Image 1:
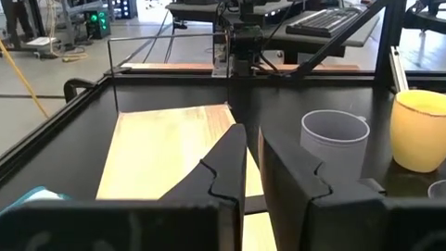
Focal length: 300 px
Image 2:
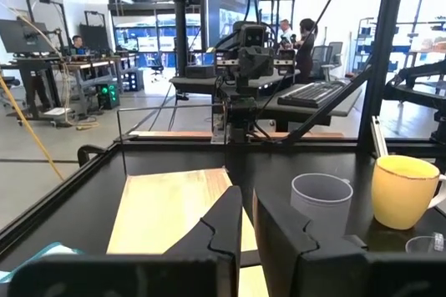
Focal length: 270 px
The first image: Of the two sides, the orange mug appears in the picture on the right.
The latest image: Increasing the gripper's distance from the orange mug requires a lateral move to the left.
